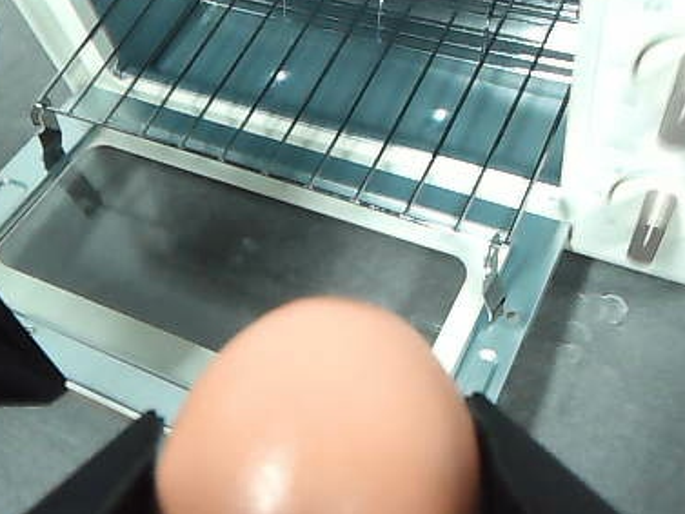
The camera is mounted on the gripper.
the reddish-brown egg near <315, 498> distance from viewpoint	3.4 in
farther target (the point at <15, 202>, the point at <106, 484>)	The point at <15, 202>
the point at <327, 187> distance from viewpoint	17.5 in
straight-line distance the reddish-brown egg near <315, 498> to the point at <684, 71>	8.6 in
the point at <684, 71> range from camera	10.1 in
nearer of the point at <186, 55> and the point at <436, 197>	The point at <436, 197>
